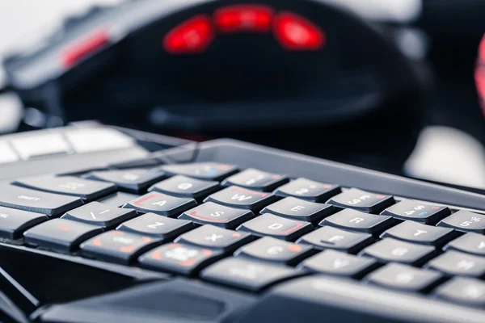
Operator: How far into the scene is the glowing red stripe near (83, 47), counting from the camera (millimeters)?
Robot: 369 millimeters
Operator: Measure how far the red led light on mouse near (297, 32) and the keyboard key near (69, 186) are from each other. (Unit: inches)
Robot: 5.4 inches
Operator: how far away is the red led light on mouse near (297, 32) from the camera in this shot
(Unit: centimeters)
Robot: 37.1 centimeters
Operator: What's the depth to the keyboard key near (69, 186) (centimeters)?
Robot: 26.2 centimeters
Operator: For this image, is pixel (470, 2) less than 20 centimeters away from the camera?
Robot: No
